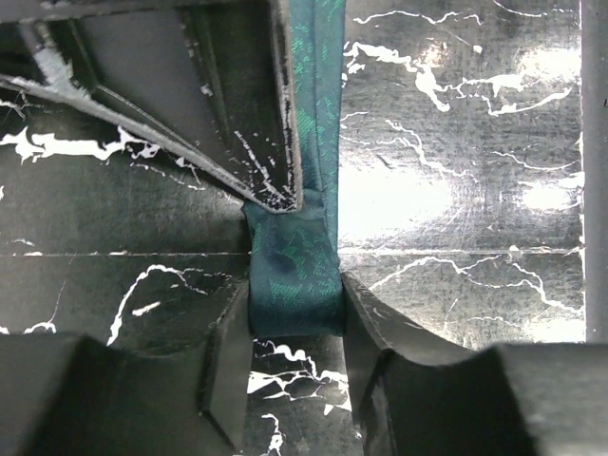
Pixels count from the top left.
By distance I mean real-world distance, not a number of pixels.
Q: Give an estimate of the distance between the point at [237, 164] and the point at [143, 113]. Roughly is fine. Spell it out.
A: Three centimetres
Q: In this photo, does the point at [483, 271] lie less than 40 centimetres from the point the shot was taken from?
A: Yes
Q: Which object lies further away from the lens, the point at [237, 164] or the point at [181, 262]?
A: The point at [181, 262]
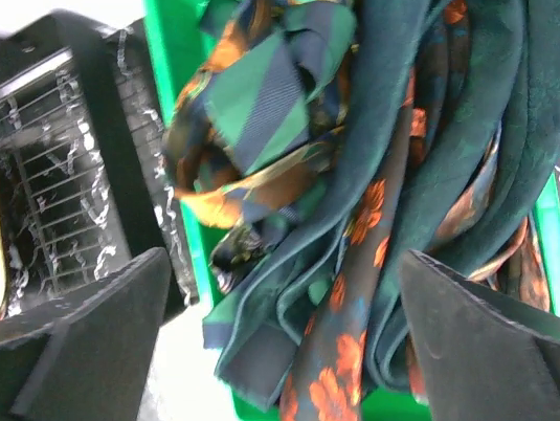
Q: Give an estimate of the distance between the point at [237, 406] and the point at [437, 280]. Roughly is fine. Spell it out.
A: Twenty-six centimetres
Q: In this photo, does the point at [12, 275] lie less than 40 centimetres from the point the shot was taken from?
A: No
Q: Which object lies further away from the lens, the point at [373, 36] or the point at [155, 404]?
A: The point at [155, 404]
